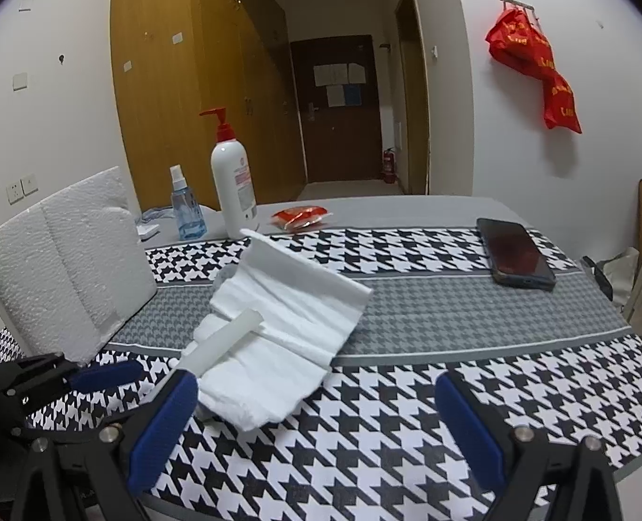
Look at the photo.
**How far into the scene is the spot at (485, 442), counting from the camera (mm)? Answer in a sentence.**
The spot at (485, 442) has a depth from the camera of 61 mm.

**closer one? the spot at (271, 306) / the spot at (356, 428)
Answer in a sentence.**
Of the two, the spot at (271, 306) and the spot at (356, 428), the one nearest the camera is the spot at (356, 428).

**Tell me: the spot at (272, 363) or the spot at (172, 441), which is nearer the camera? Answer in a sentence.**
The spot at (272, 363) and the spot at (172, 441) differ in depth, and the closer of them is the spot at (172, 441).

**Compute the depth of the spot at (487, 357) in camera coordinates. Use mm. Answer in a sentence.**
Relative to the camera, the spot at (487, 357) sits at a depth of 178 mm.

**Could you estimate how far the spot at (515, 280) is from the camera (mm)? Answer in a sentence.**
The z-distance from the camera to the spot at (515, 280) is 245 mm.

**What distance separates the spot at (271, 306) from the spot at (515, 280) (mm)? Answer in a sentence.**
In the real scene, the spot at (271, 306) and the spot at (515, 280) are separated by 237 mm, point to point.

